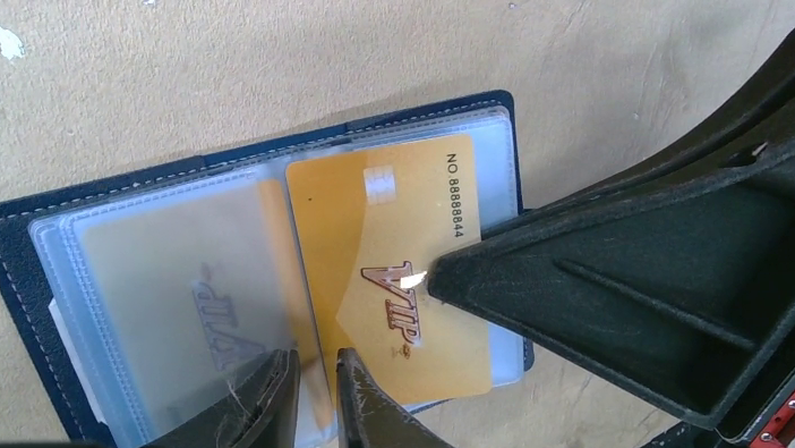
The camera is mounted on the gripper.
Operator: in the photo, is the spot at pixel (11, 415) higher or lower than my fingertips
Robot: In the photo, the spot at pixel (11, 415) appears lower than the fingertips.
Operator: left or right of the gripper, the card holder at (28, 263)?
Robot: Left, as far as I can tell.
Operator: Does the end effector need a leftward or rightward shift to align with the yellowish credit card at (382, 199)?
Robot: From what I can see, right.
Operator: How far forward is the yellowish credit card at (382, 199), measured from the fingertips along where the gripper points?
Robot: I'd say 2.9 centimetres.
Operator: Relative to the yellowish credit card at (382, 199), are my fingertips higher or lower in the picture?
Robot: The fingertips are lower in the picture.
